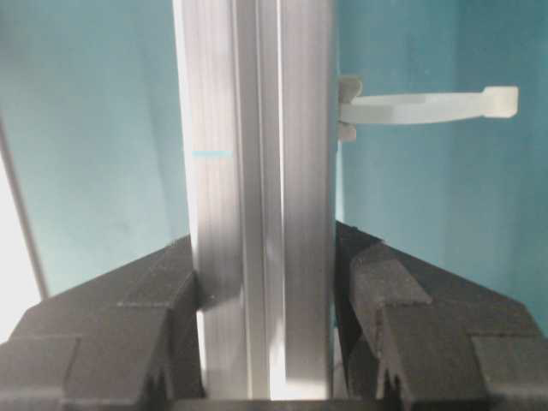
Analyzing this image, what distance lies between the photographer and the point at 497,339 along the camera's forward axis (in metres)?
0.079

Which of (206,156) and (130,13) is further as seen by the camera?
(130,13)

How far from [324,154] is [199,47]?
0.098ft

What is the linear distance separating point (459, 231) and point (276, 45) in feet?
1.101

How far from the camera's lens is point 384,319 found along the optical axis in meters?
0.094

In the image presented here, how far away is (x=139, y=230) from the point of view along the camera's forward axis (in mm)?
457

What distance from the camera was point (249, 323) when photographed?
0.376 feet

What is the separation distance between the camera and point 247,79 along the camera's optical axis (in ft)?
0.333

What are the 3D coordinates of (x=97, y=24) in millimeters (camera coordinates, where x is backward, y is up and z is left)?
(-396, 135, 123)

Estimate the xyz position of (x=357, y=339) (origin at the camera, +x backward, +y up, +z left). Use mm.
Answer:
(-123, -28, -19)

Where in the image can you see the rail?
(258, 103)

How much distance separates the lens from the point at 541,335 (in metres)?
0.080

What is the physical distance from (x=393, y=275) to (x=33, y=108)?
15.60 inches

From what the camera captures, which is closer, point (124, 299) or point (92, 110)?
point (124, 299)

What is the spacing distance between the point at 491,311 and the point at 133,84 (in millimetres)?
366

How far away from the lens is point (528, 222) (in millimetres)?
392

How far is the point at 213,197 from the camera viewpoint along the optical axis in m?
0.106

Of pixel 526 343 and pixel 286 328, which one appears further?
pixel 286 328
